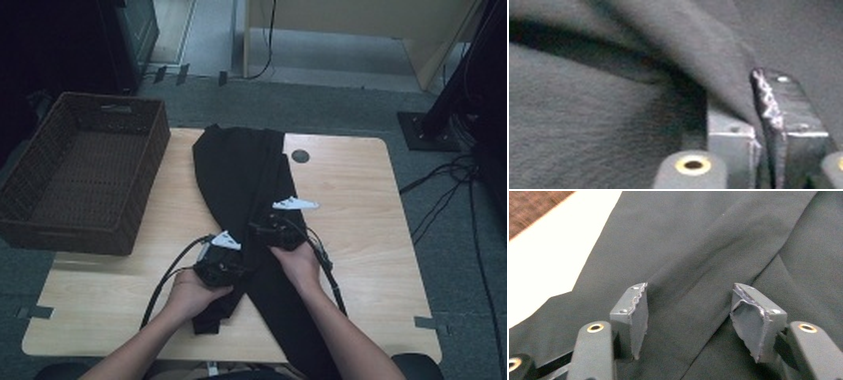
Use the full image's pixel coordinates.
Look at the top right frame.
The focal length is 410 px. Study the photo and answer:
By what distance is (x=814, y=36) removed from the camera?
0.547 feet

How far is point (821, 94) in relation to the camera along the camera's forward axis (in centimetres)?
15.7

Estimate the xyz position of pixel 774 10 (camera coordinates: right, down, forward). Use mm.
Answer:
(42, -36, 169)

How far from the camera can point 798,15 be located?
0.555ft

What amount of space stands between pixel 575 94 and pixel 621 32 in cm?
2.4

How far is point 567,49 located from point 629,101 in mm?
28

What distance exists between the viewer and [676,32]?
11.6 cm

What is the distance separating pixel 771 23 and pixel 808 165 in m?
0.100

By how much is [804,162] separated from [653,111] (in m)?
0.061

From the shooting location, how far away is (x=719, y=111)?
9.4 cm

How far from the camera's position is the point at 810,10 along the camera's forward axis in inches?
6.70

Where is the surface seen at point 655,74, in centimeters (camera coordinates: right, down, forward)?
(-0.7, -0.7, 13.7)

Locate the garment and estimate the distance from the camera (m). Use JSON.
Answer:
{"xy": [595, 30], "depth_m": 0.130}

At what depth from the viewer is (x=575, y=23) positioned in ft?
0.426

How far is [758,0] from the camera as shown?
17.0 cm
